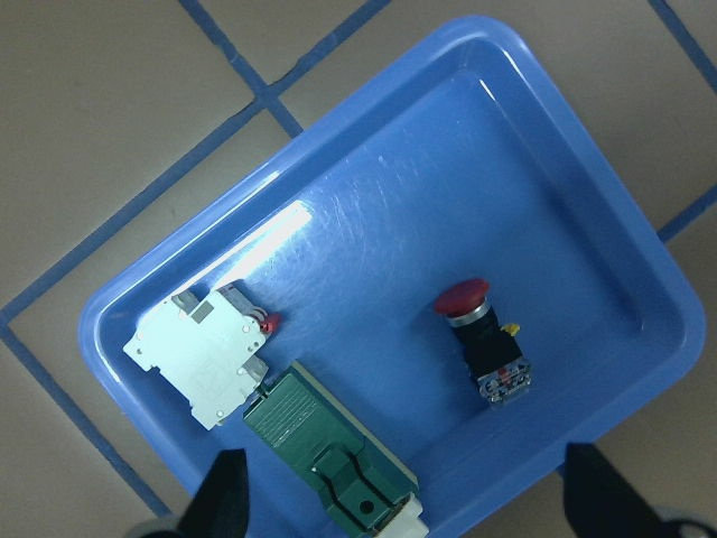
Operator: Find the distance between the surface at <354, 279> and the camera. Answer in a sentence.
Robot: The distance between the camera and the surface at <354, 279> comes out to 13.2 in.
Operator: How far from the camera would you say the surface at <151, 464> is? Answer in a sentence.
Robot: The camera depth at the surface at <151, 464> is 13.6 in.
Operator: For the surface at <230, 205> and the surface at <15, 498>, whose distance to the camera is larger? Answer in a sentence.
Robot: When the surface at <230, 205> and the surface at <15, 498> are compared by camera distance, the farther is the surface at <15, 498>.
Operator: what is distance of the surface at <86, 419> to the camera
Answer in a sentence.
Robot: Measured from the camera, the surface at <86, 419> is 13.4 in away.
